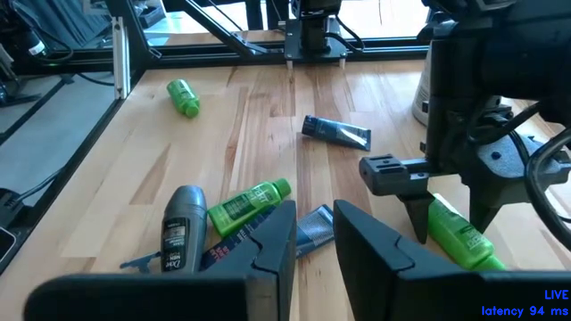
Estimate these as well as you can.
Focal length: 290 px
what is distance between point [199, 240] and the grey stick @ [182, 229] 20 mm
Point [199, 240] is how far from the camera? 293 mm
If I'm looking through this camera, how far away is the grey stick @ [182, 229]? 290 mm
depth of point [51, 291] 34 mm
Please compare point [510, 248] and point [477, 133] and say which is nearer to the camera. Point [477, 133]
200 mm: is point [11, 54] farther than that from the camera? Yes
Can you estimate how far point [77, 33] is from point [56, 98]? 701 mm
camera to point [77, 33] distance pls 2384 mm
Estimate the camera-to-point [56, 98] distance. 2062 mm
